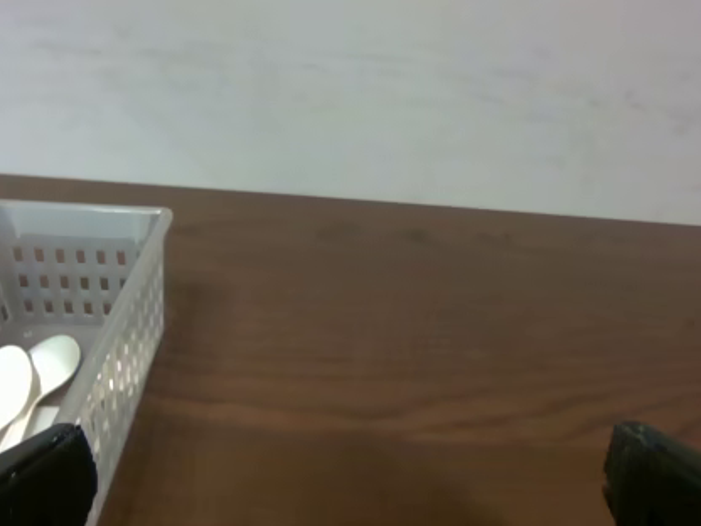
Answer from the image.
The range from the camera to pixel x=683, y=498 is 7.5 centimetres.
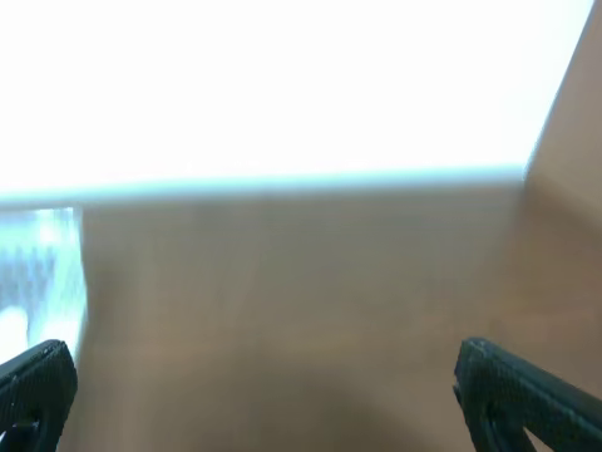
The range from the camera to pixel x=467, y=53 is 60.5 centimetres.
